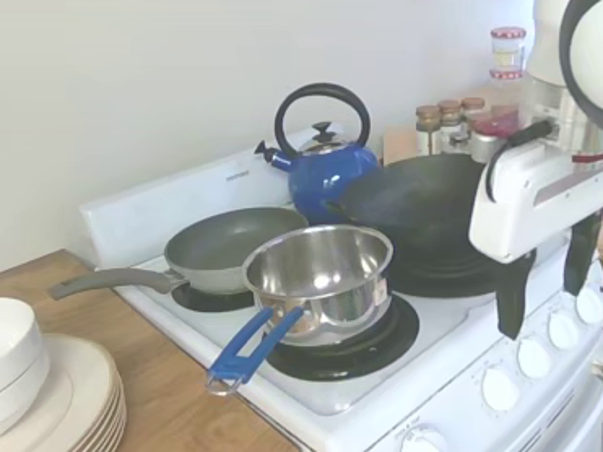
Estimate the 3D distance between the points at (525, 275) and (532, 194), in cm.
8.5
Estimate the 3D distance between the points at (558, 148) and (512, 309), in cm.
15.3
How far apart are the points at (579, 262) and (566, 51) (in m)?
0.286
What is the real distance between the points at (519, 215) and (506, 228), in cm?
1.4
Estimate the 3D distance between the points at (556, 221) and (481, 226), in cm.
7.1
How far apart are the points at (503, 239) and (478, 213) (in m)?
0.027
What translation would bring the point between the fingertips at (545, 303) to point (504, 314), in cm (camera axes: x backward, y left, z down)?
2.5, 4.2, 0.5
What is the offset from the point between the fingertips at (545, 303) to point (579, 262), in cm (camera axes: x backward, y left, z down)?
-0.8, -3.4, -3.6
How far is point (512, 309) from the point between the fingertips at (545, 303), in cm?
5.3
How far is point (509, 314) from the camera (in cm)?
55.6
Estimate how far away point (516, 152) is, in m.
0.463
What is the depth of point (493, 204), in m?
0.467
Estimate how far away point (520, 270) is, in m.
0.518
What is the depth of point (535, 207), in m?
0.480
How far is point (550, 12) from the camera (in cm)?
45.2
